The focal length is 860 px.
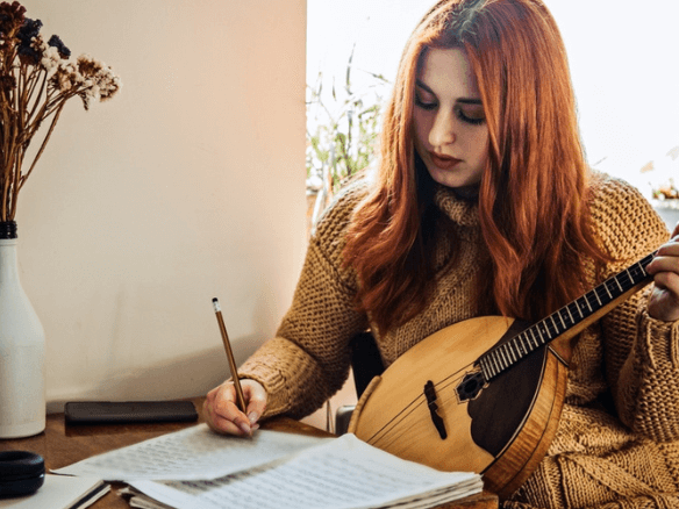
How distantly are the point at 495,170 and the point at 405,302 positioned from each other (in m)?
0.27

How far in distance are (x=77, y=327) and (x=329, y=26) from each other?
40.9 inches

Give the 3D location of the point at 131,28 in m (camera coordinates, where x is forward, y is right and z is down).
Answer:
(1.51, -0.36, -0.39)

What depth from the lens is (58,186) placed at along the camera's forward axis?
4.90ft

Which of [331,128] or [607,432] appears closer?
[607,432]

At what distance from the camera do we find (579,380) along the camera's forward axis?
142 centimetres

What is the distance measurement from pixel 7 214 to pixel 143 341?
0.37 meters

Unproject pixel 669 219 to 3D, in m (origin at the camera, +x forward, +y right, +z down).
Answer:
(2.42, 0.93, -0.10)

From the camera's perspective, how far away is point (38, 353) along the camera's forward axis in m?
1.34

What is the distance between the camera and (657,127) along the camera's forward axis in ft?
8.46

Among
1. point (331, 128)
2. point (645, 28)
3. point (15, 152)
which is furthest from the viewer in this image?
point (645, 28)

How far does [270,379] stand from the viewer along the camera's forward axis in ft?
4.63

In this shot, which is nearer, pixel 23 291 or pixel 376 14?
pixel 23 291

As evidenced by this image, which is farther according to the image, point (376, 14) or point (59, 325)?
point (376, 14)

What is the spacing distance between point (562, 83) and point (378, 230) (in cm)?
40

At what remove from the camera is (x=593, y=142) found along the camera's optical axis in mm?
2524

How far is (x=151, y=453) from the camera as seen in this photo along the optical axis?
3.92 feet

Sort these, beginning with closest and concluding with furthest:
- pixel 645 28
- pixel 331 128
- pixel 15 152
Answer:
pixel 15 152 < pixel 331 128 < pixel 645 28

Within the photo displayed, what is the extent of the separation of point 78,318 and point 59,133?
0.32 m

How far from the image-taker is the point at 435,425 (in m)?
1.22

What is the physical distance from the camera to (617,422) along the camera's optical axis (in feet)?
4.57

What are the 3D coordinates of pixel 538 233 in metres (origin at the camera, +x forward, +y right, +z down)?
(1.40, 0.33, -0.04)

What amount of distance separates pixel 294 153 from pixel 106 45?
0.39 meters
